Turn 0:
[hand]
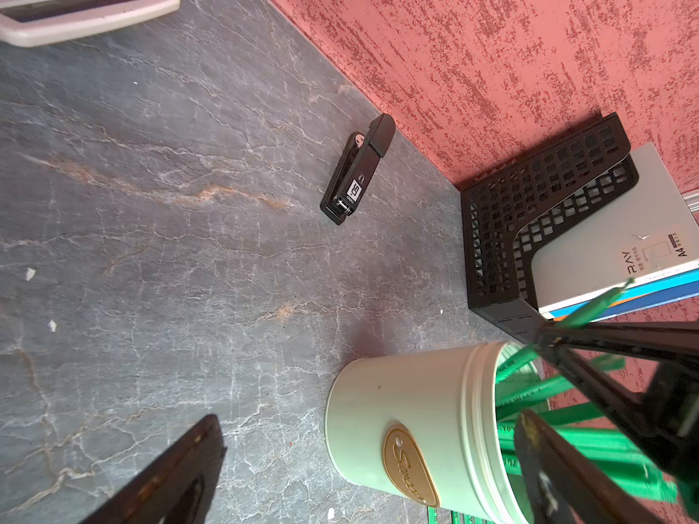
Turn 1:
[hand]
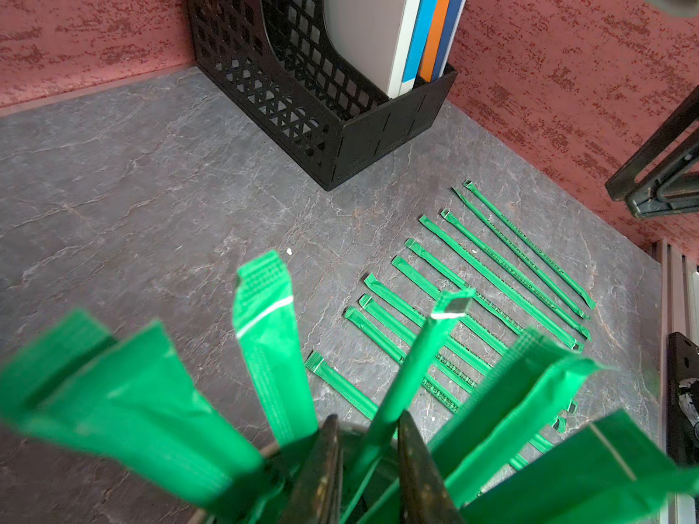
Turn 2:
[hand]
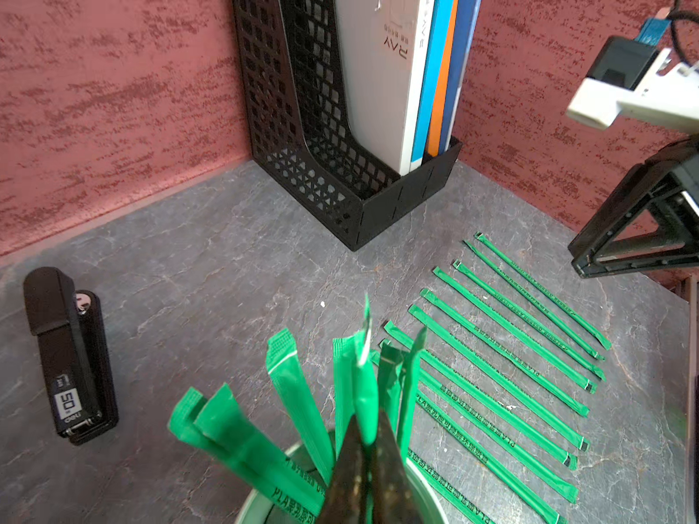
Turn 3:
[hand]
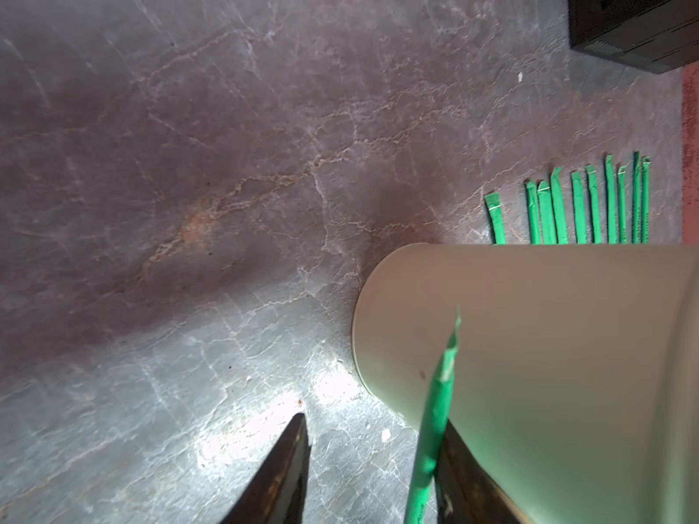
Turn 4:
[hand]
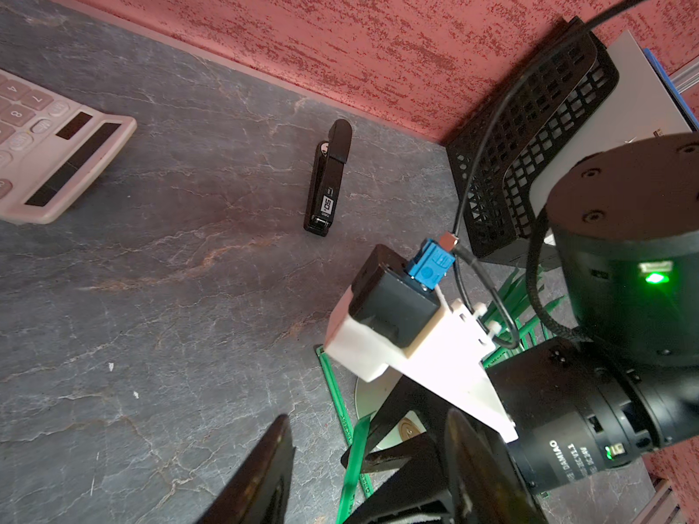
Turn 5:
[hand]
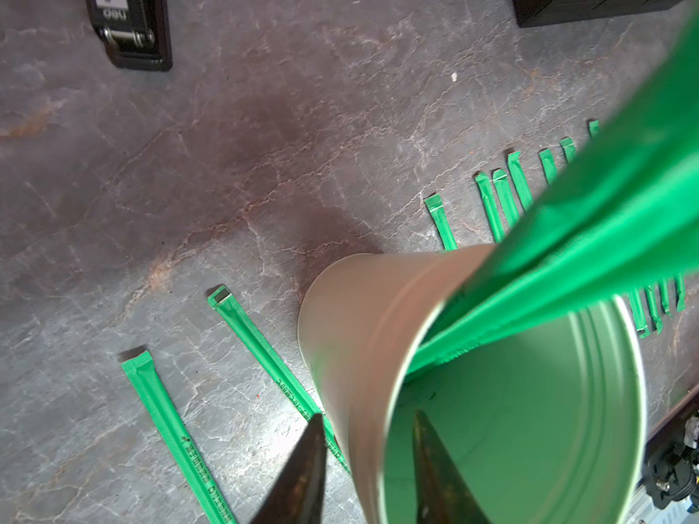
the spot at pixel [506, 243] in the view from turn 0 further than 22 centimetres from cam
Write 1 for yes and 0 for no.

1

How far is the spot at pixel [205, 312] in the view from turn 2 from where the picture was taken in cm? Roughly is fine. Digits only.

35

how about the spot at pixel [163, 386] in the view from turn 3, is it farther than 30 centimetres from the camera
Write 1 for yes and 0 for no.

0

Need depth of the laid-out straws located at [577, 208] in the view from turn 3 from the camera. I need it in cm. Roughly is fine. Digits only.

29

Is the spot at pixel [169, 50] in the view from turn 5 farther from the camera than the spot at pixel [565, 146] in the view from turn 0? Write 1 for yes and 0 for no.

0

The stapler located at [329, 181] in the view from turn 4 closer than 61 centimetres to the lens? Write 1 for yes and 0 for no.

1

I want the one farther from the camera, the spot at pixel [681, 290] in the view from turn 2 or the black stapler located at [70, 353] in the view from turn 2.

spot at pixel [681, 290] in the view from turn 2

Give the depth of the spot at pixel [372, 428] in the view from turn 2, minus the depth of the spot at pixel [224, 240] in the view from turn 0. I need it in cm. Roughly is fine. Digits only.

-17

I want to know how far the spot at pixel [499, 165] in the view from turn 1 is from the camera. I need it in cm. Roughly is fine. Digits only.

49

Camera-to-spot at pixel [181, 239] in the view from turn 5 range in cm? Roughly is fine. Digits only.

20

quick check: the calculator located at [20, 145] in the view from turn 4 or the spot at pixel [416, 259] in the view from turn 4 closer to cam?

spot at pixel [416, 259] in the view from turn 4

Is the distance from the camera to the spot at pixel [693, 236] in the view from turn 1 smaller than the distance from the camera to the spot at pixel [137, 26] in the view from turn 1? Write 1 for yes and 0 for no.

0

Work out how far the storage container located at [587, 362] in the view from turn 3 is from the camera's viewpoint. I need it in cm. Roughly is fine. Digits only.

7

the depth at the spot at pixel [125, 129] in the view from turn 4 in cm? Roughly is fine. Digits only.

28

